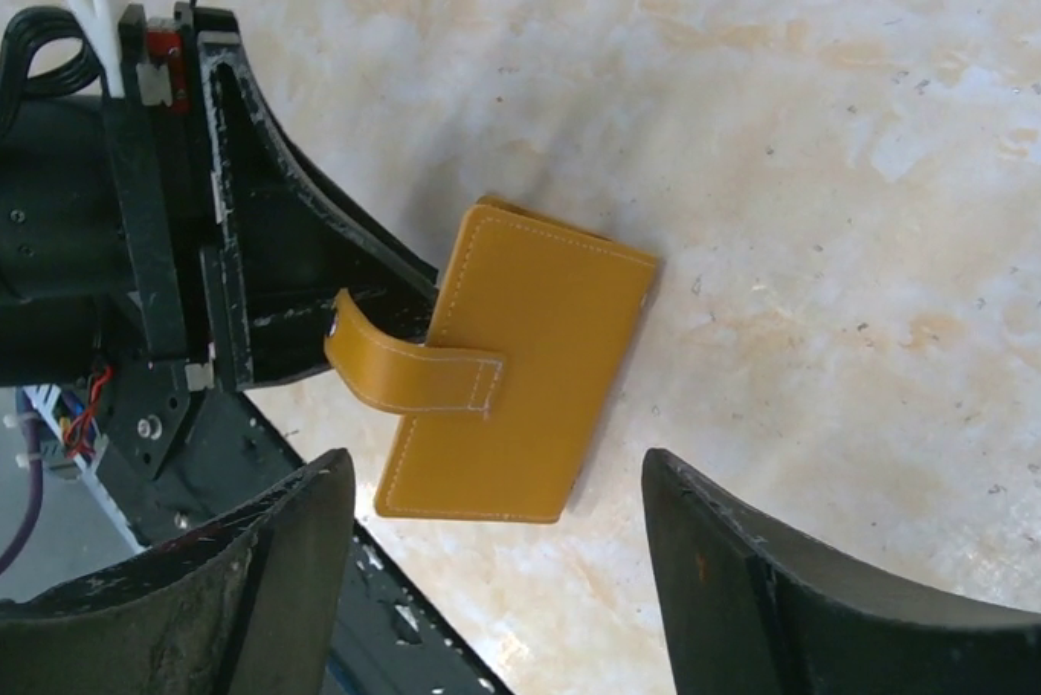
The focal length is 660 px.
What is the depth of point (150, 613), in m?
0.064
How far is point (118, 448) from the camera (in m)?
0.380
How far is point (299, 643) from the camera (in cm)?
10.6
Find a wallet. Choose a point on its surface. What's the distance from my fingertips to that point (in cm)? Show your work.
Where the fingertips would meet: pixel (498, 462), depth ≈ 14.9 cm
Wallet: pixel (495, 390), depth ≈ 21.4 cm
Forward = object depth - fingertip depth = 21.4 - 14.9 = 6.5 cm
Right of the fingertips ≈ -0.3 cm
Down from the fingertips ≈ -1.4 cm
Total distance = sqrt(forward^2 + right^2 + down^2) = sqrt(6.5^2 + (-0.3)^2 + (-1.4)^2) = 6.7 cm
